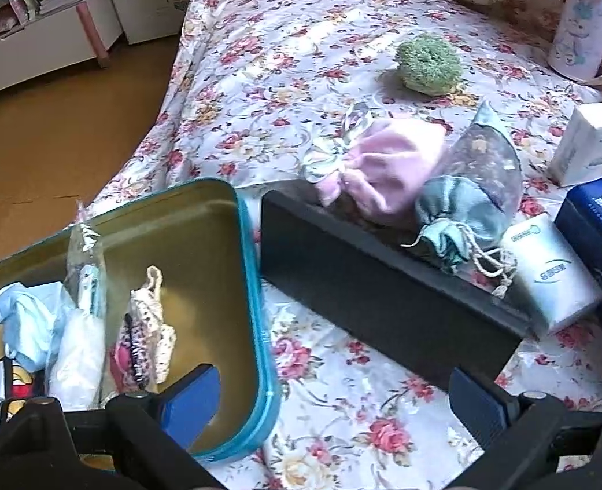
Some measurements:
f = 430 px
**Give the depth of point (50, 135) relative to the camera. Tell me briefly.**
1.196 m, roughly.

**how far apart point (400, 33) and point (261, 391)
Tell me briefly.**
They're about 0.442 m apart.

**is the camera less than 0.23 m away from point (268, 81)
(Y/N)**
N.

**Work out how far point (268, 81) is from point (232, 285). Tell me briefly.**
Approximately 0.251 m.

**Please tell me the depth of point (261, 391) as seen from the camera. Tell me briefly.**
Estimated at 0.210 m.

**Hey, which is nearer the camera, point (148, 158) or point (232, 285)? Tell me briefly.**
Point (232, 285).

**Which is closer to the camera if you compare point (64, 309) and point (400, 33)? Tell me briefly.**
Point (64, 309) is closer to the camera.

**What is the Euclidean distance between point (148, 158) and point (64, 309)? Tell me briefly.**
That's roughly 0.325 m.

